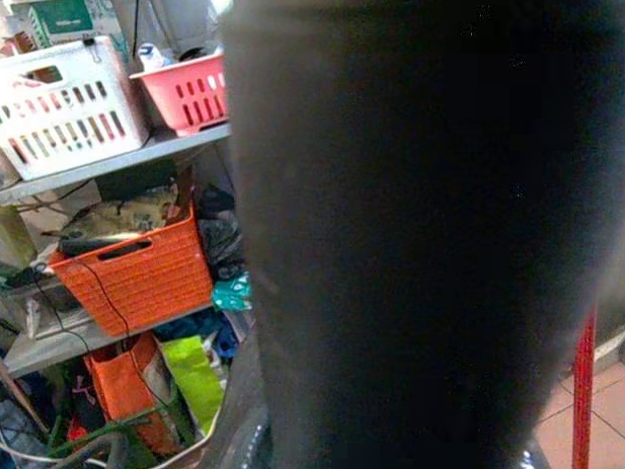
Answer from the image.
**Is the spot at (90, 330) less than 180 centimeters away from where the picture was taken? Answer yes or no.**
Yes.

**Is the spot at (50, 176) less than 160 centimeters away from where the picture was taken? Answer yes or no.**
Yes.

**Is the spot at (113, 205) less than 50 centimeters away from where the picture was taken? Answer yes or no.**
No.

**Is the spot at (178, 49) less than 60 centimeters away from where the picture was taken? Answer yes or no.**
No.

